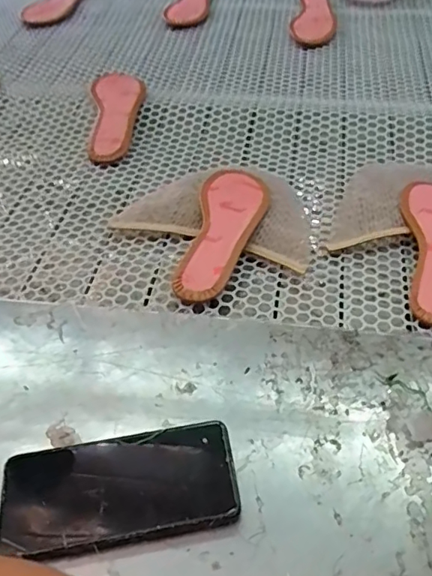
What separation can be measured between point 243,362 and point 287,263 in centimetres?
15.4

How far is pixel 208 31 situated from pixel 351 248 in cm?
58.4

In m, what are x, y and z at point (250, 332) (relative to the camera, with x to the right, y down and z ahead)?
(0.030, 0.040, 0.455)

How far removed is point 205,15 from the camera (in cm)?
99.4

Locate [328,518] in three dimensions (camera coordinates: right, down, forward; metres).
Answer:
(0.079, 0.161, 0.344)

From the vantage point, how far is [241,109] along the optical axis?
2.478ft

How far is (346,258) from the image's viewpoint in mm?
555

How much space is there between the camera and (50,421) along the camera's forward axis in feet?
1.337

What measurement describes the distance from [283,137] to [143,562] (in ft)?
1.834

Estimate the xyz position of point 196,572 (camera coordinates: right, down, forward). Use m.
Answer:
(-0.013, 0.187, 0.326)

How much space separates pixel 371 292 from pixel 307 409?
16.6cm

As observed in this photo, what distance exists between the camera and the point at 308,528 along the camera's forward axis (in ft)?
1.116

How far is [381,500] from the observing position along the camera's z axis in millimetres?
351

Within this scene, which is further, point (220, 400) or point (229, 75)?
point (229, 75)

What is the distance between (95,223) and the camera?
61.8cm

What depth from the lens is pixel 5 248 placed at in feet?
1.902

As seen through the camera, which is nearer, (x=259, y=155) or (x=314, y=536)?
(x=314, y=536)

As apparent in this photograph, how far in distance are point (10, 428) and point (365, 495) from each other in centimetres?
27.6

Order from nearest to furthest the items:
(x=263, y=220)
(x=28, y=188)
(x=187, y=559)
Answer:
1. (x=187, y=559)
2. (x=263, y=220)
3. (x=28, y=188)

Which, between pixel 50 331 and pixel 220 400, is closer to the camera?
pixel 220 400

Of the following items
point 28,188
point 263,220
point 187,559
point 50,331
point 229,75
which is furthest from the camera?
point 229,75

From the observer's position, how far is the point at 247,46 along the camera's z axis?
2.997 ft

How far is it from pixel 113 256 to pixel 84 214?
90 millimetres
